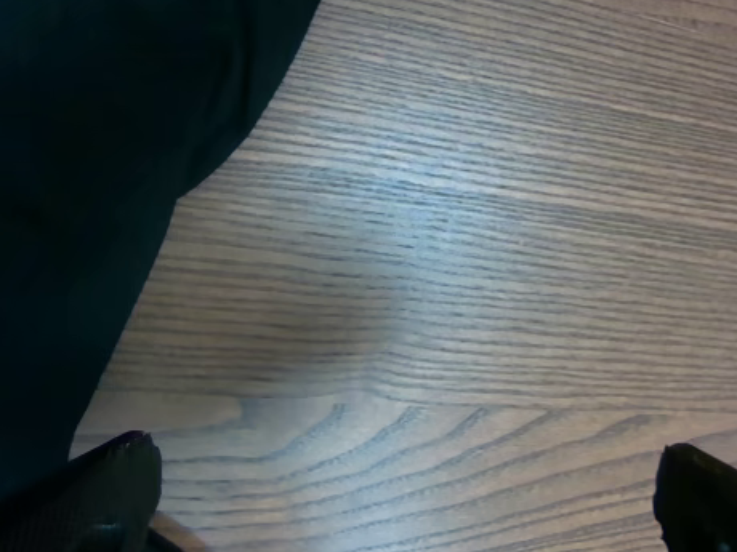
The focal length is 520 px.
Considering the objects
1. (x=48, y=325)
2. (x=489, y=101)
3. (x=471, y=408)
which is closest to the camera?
(x=48, y=325)

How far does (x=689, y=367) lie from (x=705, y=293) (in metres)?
0.04

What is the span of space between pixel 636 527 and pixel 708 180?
174 mm

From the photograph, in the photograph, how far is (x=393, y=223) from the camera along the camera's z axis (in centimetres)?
20.3

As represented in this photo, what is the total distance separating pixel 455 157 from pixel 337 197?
0.05m

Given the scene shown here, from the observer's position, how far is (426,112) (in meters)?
0.20

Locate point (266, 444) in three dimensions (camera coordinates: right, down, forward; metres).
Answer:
(-0.040, 0.067, 0.209)

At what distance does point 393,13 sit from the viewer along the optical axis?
7.49 inches

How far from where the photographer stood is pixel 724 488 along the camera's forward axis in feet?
0.23

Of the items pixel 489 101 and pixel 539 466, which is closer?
pixel 489 101

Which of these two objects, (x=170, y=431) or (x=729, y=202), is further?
(x=729, y=202)

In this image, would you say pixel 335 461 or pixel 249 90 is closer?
pixel 249 90

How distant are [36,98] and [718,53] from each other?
0.861ft

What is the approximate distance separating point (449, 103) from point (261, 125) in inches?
2.79

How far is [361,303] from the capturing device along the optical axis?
206 mm

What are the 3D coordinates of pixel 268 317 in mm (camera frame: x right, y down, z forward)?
(-37, 16, 201)

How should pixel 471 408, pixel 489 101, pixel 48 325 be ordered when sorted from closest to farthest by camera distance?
pixel 48 325, pixel 489 101, pixel 471 408

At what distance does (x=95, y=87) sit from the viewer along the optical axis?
0.553 ft

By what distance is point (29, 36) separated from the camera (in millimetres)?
161

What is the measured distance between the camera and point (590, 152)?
0.21m

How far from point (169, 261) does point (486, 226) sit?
4.77 inches

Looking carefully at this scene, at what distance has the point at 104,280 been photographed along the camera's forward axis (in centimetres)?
18.3

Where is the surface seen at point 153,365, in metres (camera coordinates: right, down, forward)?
(-0.078, 0.033, 0.197)
